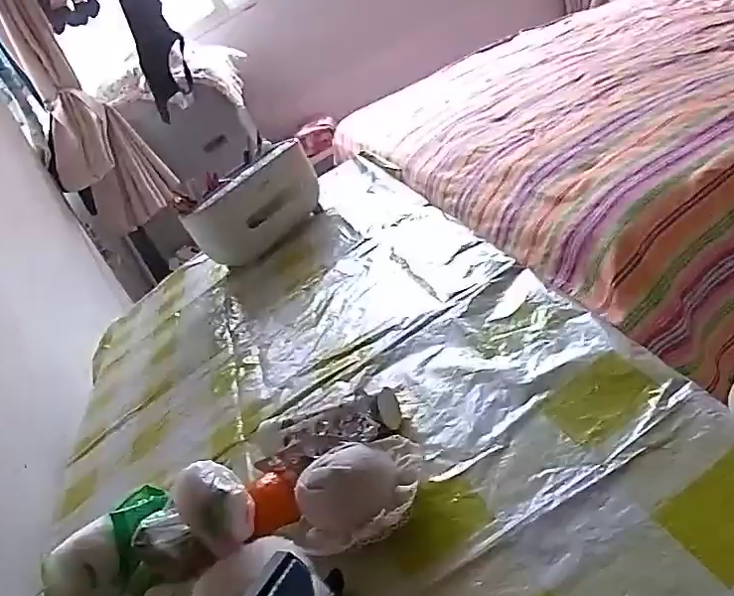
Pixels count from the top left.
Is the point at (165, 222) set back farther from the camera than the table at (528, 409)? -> yes
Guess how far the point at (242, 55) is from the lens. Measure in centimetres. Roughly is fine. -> 248
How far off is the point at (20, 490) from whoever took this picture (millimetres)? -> 833
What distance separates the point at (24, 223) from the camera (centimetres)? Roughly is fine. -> 135
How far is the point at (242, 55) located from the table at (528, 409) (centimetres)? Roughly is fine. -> 251
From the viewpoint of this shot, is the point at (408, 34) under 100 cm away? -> no
